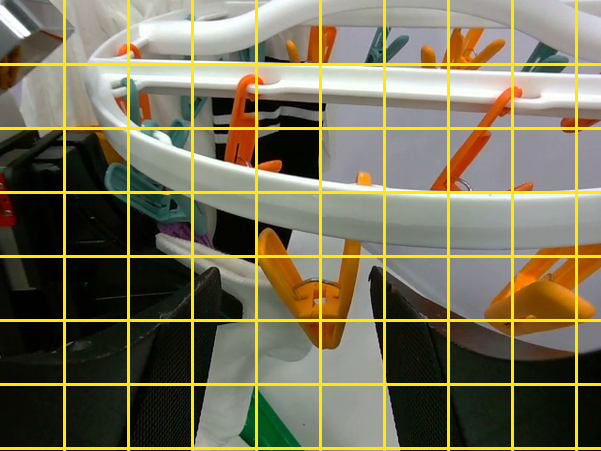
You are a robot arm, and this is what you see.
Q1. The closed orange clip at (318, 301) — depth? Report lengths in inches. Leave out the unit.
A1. 5.0

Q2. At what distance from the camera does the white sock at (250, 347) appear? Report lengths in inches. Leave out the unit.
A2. 8.7

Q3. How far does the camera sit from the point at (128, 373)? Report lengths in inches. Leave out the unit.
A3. 2.7

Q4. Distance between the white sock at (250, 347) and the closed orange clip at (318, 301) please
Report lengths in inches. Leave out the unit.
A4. 4.4

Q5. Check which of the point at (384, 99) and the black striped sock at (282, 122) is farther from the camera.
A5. black striped sock at (282, 122)

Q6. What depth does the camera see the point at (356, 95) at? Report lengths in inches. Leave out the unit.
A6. 5.9

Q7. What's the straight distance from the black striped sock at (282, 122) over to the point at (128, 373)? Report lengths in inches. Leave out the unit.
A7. 12.9

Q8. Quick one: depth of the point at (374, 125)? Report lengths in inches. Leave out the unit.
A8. 28.2

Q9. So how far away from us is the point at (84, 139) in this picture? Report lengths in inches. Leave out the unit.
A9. 6.1

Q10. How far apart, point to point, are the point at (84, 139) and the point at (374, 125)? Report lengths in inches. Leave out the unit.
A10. 24.8

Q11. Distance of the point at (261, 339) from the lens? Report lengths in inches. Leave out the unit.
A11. 8.5

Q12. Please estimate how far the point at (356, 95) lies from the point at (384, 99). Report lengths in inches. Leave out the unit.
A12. 0.4

